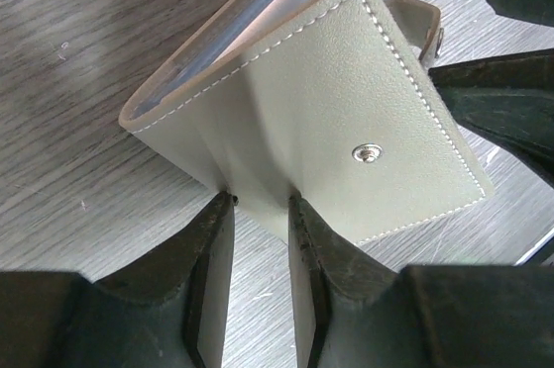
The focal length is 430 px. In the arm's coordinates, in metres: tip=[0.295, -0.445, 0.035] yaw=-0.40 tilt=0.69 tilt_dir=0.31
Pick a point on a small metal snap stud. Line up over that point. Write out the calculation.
Small metal snap stud: at (369, 150)
Where the gripper would land: (258, 199)
Error right in the image ≈ 0.020 m
Error up in the image ≈ 0.026 m
Image right, in the arm's axes = (cos(yaw), sin(yaw)) = (cos(-0.40), sin(-0.40)) = (0.921, -0.389)
Image up, in the arm's axes = (-sin(yaw), cos(yaw)) = (0.389, 0.921)
Move = error right × image right + error up × image up = 0.020 × (0.921, -0.389) + 0.026 × (0.389, 0.921) = (0.029, 0.016) m
Goal = tip + move = (0.295, -0.445) + (0.029, 0.016) = (0.324, -0.429) m
Distance to move = √(0.029² + 0.016²) = 0.033 m
Lined up before the move (within 0.02 m)? 0.033 ≥ 0.02, so no
